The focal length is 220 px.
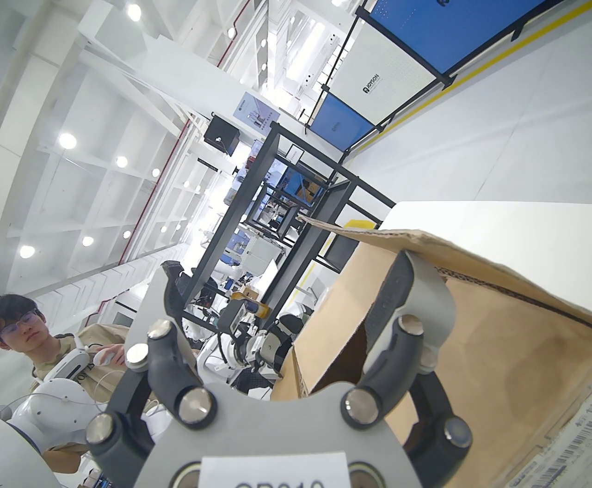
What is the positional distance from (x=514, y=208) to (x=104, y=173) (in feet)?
17.999

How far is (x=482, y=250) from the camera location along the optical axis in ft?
1.123

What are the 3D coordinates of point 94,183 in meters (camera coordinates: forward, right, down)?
(4.050, -3.601, -1.155)

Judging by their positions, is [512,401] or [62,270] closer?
[512,401]

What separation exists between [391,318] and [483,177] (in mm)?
1652

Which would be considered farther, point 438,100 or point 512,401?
point 438,100

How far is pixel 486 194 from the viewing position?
1150 millimetres

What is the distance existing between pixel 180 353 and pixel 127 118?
18.123 ft

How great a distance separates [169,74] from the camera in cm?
347.2

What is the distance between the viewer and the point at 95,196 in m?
4.052

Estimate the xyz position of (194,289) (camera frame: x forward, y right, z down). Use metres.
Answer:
(0.846, -0.351, 0.170)

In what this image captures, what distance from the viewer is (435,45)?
6.230ft

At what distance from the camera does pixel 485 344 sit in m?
0.145

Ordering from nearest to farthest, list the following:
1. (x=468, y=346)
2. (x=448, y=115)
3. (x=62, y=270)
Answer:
(x=468, y=346) → (x=448, y=115) → (x=62, y=270)

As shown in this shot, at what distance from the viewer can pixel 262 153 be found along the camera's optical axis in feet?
2.551

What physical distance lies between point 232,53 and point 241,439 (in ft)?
18.522

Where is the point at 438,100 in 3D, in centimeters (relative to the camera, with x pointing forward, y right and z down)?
(224.2, 162.0, -155.1)

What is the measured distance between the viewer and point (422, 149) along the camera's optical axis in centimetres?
206.6

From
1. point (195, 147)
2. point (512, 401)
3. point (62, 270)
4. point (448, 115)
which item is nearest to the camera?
point (512, 401)

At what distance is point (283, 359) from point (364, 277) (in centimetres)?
26.7

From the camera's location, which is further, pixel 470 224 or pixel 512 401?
pixel 470 224

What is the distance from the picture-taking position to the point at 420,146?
2136 mm

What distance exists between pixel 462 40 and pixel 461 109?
650mm
